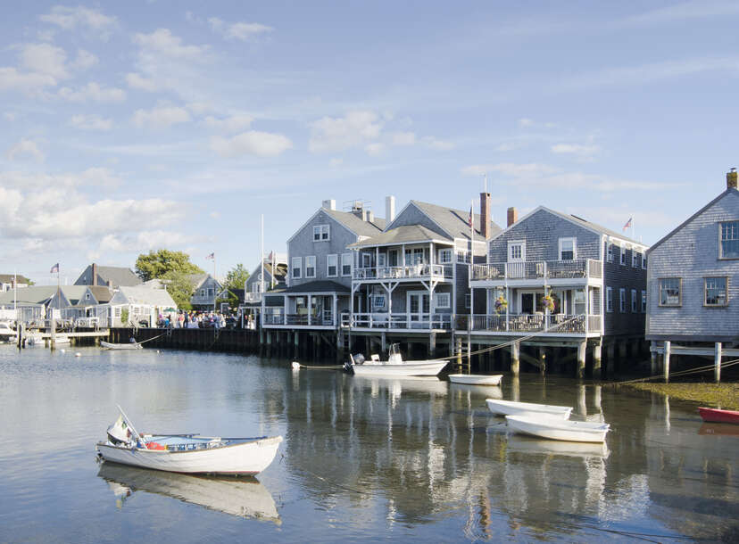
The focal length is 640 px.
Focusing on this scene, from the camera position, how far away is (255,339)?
59.8m

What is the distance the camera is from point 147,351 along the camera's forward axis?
61.1 meters

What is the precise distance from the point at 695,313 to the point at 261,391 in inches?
896

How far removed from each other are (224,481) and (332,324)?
32400mm

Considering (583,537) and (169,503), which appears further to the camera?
(169,503)

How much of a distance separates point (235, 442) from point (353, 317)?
3005 cm

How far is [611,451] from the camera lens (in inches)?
768

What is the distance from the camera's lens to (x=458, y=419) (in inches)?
974

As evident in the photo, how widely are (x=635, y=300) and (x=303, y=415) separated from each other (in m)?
26.6

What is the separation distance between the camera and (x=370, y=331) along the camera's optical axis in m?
45.3

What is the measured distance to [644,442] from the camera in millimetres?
20641

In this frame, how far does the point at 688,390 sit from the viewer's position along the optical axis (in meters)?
30.2

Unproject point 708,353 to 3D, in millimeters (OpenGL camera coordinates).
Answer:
(16808, -4053, -31594)

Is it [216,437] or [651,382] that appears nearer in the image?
[216,437]

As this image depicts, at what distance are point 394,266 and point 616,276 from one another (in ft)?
48.8

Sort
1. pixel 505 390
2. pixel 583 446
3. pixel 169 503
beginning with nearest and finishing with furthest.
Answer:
pixel 169 503, pixel 583 446, pixel 505 390

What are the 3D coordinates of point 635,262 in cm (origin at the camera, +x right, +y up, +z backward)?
(1805, 63, -4312)

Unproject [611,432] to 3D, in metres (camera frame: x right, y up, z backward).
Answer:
(8.46, -5.60, -22.23)

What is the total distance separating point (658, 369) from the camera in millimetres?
34688

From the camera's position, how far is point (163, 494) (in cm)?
1620

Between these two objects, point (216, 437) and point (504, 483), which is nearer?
point (504, 483)

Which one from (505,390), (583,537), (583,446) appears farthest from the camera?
(505,390)

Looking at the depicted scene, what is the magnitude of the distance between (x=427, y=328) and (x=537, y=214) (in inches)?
414
